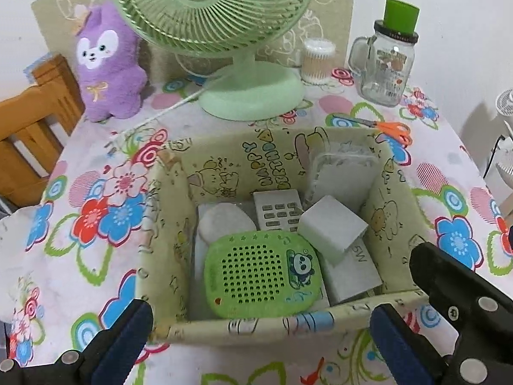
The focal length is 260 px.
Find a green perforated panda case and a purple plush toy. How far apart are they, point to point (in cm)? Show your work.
Green perforated panda case: pixel (257, 274), depth ≈ 20.2 cm
Purple plush toy: pixel (112, 79), depth ≈ 32.9 cm
Gap in the image plane ≈ 36.5 cm
Depth gap = 32.9 - 20.2 = 12.7 cm
Distance = √(gap in the image plane² + depth gap²) = √(36.5² + 12.7²) = 38.6 cm
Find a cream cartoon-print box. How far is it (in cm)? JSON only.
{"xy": [193, 172], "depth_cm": 23.2}
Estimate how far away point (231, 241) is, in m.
0.213
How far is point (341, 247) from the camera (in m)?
0.192
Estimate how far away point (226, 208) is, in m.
0.239
